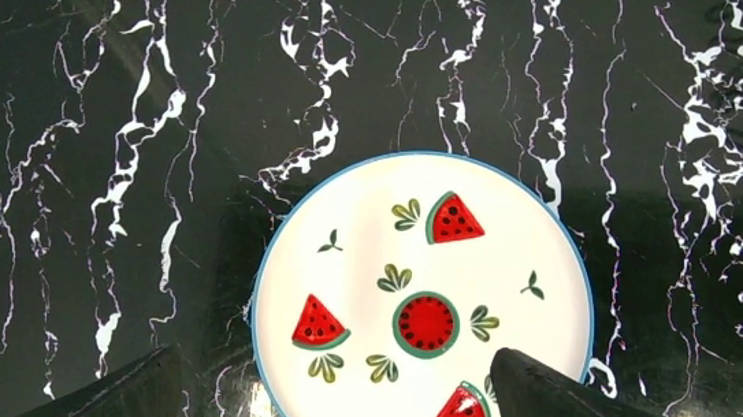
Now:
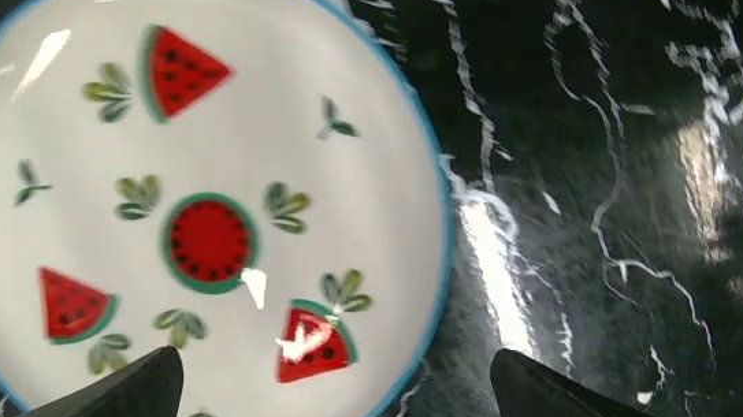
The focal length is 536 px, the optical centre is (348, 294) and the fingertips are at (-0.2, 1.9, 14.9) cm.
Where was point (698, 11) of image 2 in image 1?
out of view
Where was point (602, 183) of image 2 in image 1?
[677, 388]
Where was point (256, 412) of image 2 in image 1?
out of view
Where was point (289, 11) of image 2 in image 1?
[536, 218]
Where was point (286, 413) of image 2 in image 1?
out of view
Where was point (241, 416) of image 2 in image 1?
out of view
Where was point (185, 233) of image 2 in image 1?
[413, 311]
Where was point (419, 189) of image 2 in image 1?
[571, 345]
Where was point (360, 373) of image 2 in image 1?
out of view
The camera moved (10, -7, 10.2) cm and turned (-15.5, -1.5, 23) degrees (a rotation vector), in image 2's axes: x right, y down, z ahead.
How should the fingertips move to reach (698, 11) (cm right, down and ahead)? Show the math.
In image 1: out of view, so can't triangulate
Estimated depth ≈ 20.1 cm
Right of the camera ≈ 13.3 cm
Down from the camera ≈ -10.8 cm
From the fingertips = (right, down, depth) − fingertips = (13.3, -10.8, 20.1) − (-0.2, 1.9, 14.9) = (13.5, -12.7, 5.2) cm
Is that point where the fingertips would close? no
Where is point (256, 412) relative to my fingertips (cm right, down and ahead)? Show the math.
In image 1: out of view, so can't triangulate
Estimated depth ≈ 23.1 cm
Right of the camera = (x − centre x) × depth ÷ focal length = (256 − 348) × 23.1 ÷ 536 = -4.0 cm
Down from the camera = (y − centre y) × depth ÷ focal length = (412 − 294) × 23.1 ÷ 536 = 5.1 cm
From the fingertips = (right, down, depth) − fingertips = (-4.0, 5.1, 23.1) − (-0.2, 1.9, 14.9) = (-3.8, 3.2, 8.2) cm
Is that point where the fingertips would close? no
